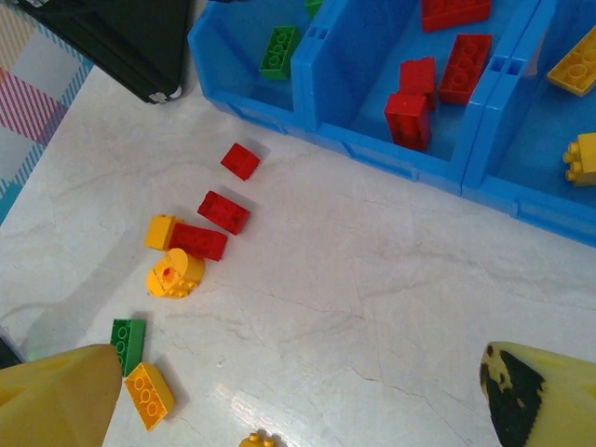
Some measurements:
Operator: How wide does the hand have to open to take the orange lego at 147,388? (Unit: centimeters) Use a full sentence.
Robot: In reality, the orange lego at 147,388 is 4.0 centimeters wide.
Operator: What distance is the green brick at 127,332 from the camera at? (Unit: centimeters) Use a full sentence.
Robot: The range from the camera to the green brick at 127,332 is 42.1 centimeters.
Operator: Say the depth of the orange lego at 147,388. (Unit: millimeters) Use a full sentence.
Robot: The estimated depth of the orange lego at 147,388 from the camera is 389 millimeters.
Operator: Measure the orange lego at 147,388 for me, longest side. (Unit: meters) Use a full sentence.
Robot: Taking its longest dimension, the orange lego at 147,388 measures about 0.064 meters.
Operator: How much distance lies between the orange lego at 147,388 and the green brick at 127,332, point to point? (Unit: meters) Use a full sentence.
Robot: The actual distance between the orange lego at 147,388 and the green brick at 127,332 is close to 0.070 meters.
